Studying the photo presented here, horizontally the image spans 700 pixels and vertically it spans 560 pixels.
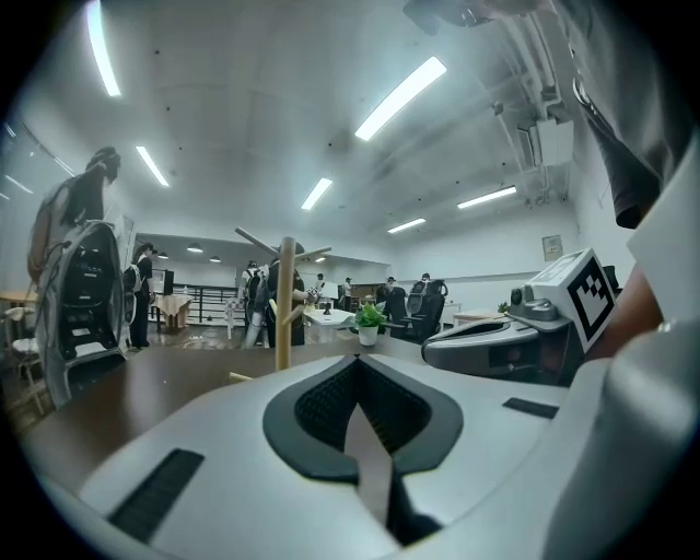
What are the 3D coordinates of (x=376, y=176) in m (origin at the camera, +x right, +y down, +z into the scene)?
(0.493, -2.102, 3.181)

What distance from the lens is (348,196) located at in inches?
155.61

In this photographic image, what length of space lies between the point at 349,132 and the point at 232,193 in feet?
10.973

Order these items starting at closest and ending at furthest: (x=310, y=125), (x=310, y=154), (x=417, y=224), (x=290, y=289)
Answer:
1. (x=290, y=289)
2. (x=310, y=125)
3. (x=310, y=154)
4. (x=417, y=224)

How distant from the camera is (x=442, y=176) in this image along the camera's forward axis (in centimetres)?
310.3

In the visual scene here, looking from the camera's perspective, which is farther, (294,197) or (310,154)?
(294,197)

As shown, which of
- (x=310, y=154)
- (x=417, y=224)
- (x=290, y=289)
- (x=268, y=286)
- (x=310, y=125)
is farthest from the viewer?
(x=417, y=224)

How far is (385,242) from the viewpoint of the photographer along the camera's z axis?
6485 mm

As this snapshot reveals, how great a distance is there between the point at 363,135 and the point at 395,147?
1.349m

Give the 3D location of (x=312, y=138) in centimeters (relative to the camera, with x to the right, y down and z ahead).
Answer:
(-75.1, -250.6, 245.3)

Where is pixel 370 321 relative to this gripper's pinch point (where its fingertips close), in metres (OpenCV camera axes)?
(0.074, 0.170, 0.680)

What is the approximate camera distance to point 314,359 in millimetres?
597

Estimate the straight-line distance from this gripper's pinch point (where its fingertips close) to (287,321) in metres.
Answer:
0.145

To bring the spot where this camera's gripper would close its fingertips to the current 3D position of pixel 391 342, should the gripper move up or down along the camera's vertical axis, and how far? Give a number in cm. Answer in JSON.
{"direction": "down", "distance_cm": 31.3}

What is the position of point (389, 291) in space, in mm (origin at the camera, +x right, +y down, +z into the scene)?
(576, 252, 2565)

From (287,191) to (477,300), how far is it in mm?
6128

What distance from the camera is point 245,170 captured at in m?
3.024

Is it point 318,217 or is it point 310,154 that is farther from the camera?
point 318,217

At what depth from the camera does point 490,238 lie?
152.22 inches

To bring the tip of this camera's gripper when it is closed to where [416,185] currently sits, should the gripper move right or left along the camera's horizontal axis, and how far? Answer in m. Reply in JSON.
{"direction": "right", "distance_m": 1.494}

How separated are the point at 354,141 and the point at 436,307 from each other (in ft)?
9.998

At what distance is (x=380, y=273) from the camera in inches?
258.03

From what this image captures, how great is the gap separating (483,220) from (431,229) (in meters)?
1.819

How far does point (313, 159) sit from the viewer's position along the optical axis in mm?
2973

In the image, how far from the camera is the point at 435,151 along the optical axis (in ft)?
8.128

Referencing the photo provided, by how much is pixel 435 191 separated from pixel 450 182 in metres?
0.469

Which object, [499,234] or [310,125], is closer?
[310,125]
